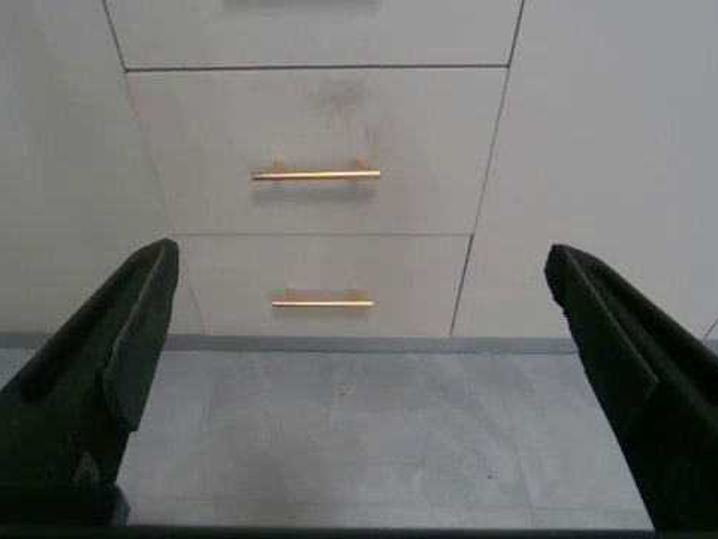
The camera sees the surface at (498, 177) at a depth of 620 millimeters.
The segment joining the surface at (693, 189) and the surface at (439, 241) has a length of 323 millimeters.
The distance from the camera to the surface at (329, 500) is 715 millimeters.
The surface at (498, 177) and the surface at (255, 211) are 313 millimeters apart.
